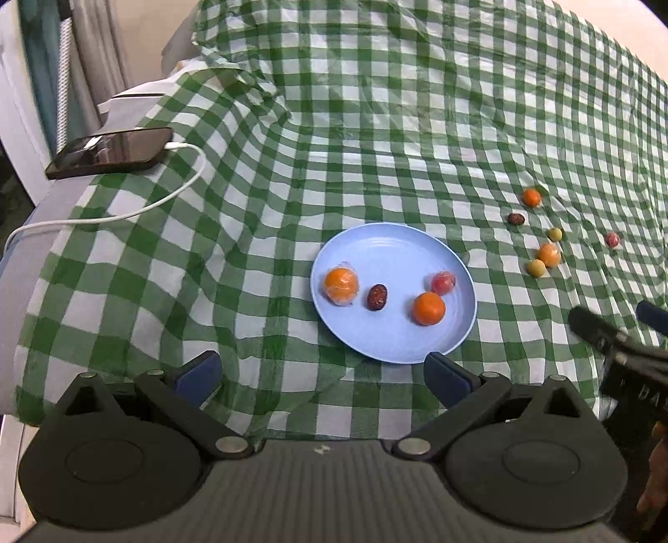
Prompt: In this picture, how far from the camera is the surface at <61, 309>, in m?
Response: 0.165

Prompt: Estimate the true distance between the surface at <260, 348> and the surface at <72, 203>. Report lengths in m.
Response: 0.241

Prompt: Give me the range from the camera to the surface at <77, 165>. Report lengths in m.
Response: 0.237

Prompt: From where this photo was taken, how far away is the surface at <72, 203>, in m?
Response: 0.215

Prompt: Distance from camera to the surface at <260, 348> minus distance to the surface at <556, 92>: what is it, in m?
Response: -0.172

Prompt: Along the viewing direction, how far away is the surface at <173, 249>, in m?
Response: 0.262

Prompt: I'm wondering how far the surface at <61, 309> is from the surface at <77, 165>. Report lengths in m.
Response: 0.177

